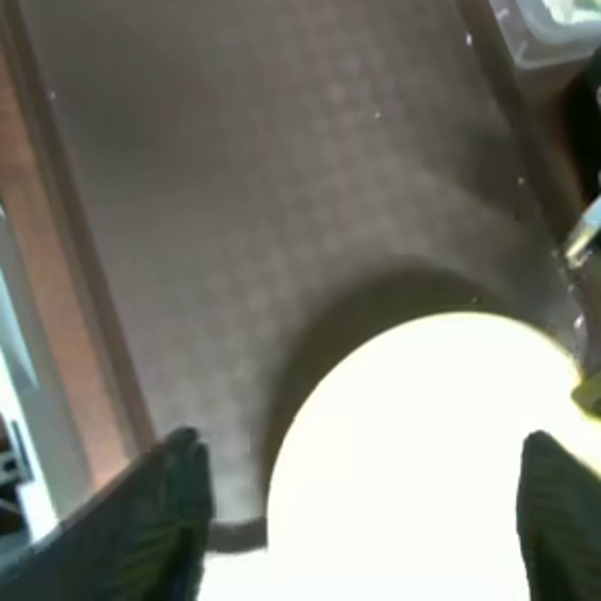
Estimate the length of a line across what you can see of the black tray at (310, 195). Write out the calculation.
Actual size ≈ 30.1 cm
Edge pixels: (61, 223), (500, 52)
Size in the image = √((500 − 61)² + (223 − 52)²) = 471 px
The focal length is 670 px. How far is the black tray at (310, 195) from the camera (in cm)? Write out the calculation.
Distance = focal length × actual size / size in the image = 670 × 30.1 / 471 = 42.8 cm
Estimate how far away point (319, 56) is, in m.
0.424
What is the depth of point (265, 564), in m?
0.348
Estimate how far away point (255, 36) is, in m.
0.414
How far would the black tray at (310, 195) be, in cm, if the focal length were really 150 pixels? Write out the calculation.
Distance = focal length × actual size / size in the image = 150 × 30.1 / 471 = 9.6 cm
